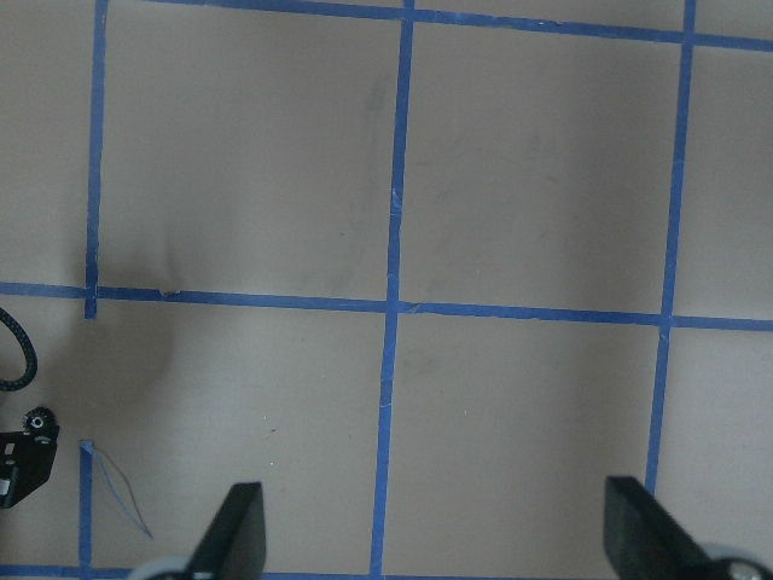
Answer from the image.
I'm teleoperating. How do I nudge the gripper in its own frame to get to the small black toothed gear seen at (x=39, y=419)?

left: 29.7cm, then down: 8.0cm, then forward: 28.6cm

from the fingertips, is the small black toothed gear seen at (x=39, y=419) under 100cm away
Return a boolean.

true

